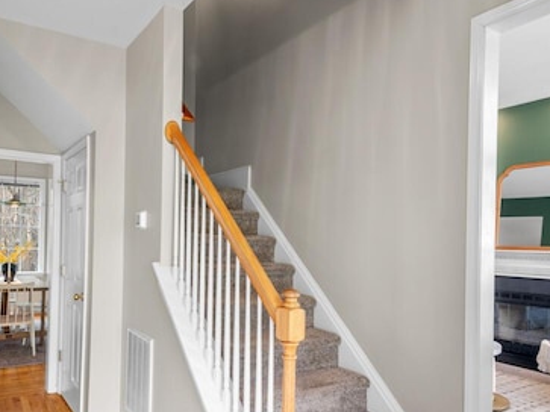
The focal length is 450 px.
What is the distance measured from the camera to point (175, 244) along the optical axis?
2621 mm

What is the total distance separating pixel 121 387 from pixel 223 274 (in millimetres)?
1103

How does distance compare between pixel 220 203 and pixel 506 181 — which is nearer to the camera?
pixel 220 203

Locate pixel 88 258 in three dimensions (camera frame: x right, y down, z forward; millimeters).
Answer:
(-1365, 383, 3164)

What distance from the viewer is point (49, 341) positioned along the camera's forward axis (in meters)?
3.80

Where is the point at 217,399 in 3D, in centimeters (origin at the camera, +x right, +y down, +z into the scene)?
(-27, 91, 204)

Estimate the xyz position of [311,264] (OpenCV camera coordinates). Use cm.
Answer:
(24, 41, 315)

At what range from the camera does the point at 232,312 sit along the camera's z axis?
9.54 ft

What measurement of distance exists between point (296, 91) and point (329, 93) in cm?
39

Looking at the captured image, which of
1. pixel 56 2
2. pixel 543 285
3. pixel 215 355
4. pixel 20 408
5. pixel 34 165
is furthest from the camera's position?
pixel 34 165

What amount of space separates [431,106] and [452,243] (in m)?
0.71

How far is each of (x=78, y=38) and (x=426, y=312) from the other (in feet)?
9.45

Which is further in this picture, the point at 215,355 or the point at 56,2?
the point at 56,2

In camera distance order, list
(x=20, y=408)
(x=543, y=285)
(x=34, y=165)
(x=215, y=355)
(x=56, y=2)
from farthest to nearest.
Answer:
(x=34, y=165), (x=543, y=285), (x=20, y=408), (x=56, y=2), (x=215, y=355)

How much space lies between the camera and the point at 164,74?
2803 mm

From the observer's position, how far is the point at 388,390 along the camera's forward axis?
2503mm

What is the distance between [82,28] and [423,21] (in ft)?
7.07

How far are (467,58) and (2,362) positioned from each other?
17.1 feet

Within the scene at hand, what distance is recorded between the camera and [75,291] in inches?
139

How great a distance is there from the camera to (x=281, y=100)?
3.60 meters

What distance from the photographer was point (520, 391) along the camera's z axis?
4.48 m

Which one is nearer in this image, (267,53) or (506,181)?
(267,53)

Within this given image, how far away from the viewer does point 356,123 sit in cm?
288
